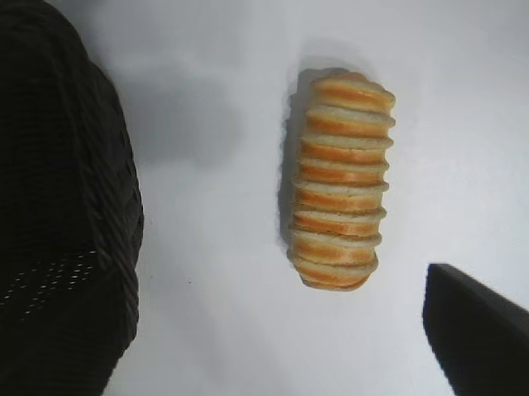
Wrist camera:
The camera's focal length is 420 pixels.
Operator: will need to grip the bread @ (x=340, y=182), how wide is it
a. 12.1 centimetres
b. 1.3 centimetres
c. 2.8 centimetres
d. 5.8 centimetres
Robot: d
Operator: How far does the bread @ (x=340, y=182) extend at its longest?
a. 7.7 centimetres
b. 13.9 centimetres
Robot: b
Operator: I want the one farther from the camera, the basket @ (x=58, y=207) or the bread @ (x=340, y=182).
a. the basket
b. the bread
Robot: a
